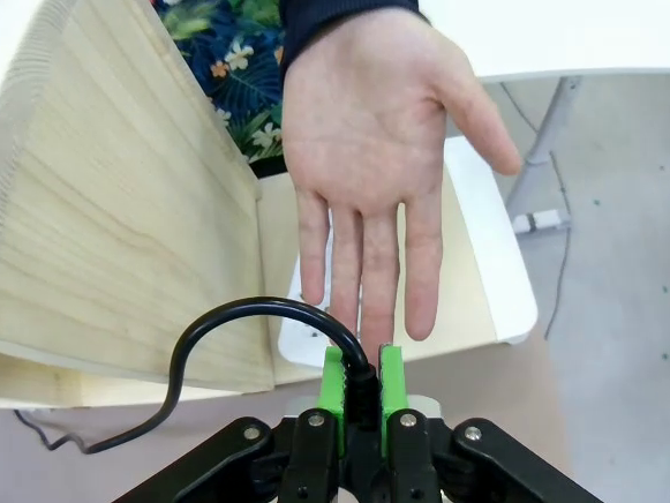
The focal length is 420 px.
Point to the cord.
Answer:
(212, 320)

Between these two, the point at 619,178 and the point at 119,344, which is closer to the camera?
the point at 119,344

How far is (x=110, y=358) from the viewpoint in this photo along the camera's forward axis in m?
0.14

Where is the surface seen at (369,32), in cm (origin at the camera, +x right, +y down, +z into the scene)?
(1.5, -10.1, 17.4)

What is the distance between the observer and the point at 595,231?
127.4cm

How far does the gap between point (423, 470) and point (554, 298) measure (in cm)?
133.2

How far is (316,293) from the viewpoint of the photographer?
0.24 m

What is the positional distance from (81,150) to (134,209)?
43 millimetres

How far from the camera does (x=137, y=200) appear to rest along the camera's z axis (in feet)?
0.58

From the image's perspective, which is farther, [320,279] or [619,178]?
[619,178]

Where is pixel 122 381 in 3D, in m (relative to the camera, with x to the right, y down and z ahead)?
(-0.194, 0.117, 0.333)

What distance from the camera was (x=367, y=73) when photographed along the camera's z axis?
0.598 feet

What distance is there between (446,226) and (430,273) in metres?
0.16

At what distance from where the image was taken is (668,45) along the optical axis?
49.7cm

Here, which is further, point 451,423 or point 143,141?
point 451,423

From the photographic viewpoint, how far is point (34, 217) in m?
0.11

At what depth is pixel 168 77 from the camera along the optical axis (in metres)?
0.22

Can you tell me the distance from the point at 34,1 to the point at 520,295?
373mm
